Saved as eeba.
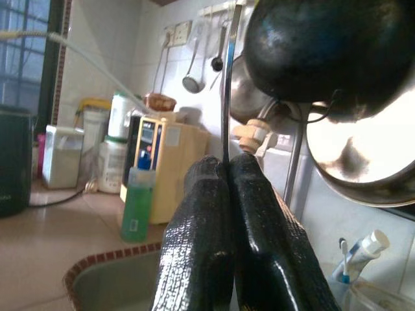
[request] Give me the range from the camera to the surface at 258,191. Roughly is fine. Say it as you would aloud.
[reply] Seven centimetres
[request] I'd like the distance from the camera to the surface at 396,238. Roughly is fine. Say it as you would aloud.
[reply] Forty-five centimetres
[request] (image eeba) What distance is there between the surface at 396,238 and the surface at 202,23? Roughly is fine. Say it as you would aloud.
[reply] Eighty centimetres
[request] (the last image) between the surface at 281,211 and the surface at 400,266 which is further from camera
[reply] The surface at 400,266
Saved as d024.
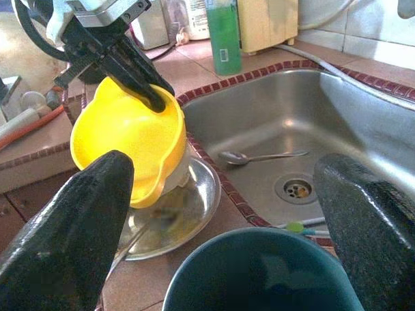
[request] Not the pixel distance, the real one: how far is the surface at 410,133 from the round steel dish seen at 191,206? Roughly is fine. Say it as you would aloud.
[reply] Thirty-six centimetres
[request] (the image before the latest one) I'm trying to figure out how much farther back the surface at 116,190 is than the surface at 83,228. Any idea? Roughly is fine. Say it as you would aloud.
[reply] Twenty-seven centimetres
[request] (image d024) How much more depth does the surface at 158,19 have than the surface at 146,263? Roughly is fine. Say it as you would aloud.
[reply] Sixty-two centimetres
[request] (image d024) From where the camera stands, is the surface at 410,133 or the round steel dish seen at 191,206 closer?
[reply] The round steel dish seen at 191,206
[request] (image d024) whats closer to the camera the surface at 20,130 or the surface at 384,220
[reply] The surface at 384,220
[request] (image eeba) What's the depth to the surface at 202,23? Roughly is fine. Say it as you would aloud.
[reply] Eighty-seven centimetres
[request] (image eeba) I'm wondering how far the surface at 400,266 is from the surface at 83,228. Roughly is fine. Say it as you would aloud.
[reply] Sixty-six centimetres
